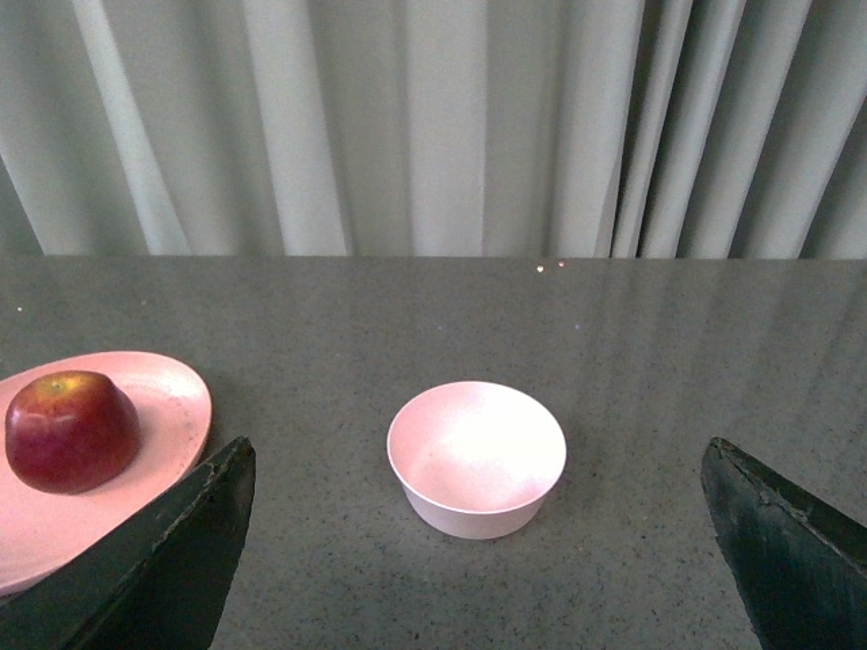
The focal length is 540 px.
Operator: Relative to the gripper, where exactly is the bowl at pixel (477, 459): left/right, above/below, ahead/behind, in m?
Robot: right by 0.025, then down by 0.231, then forward by 0.242
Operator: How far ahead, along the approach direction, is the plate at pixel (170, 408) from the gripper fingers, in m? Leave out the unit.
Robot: 0.294
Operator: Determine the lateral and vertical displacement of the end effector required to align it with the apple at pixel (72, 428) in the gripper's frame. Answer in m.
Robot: left by 0.258, then down by 0.173
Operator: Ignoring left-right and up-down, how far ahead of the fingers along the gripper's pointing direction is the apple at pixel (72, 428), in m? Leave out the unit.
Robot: 0.209
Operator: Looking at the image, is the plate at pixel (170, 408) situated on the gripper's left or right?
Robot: left
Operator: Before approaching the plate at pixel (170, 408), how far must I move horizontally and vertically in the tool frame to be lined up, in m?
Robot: left by 0.239, then down by 0.222
